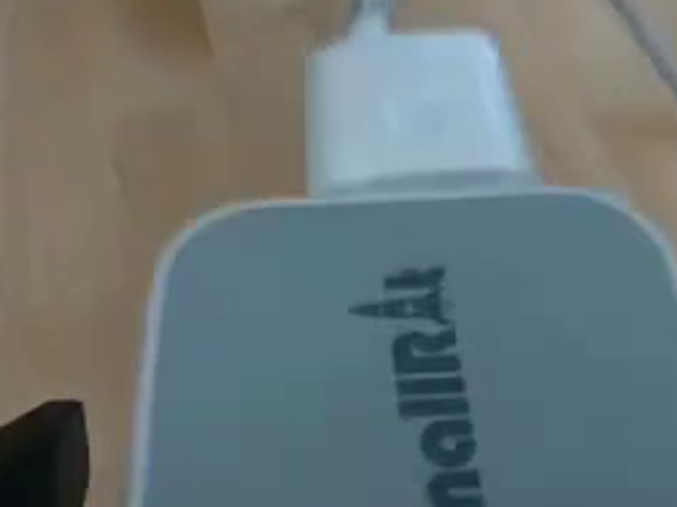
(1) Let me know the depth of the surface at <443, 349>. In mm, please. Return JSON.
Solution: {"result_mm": 84}
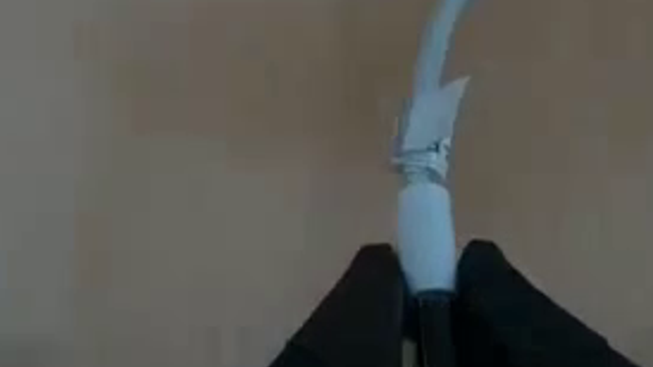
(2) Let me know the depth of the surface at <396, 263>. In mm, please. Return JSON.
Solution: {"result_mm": 101}
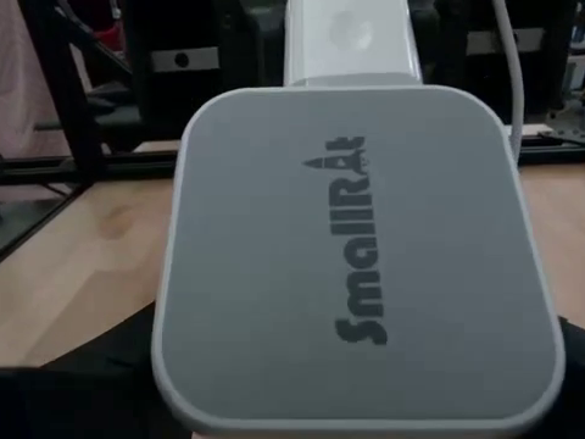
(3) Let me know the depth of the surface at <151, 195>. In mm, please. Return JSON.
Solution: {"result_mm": 550}
